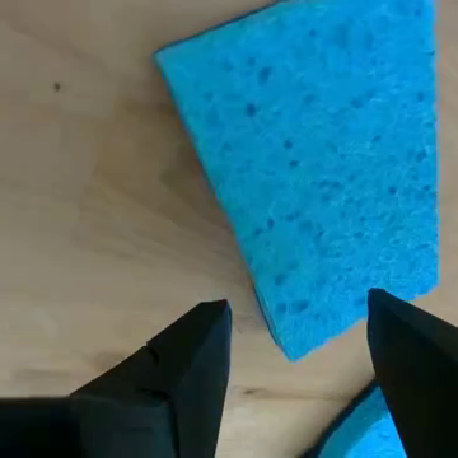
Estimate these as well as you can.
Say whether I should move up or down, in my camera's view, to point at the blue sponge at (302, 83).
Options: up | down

up

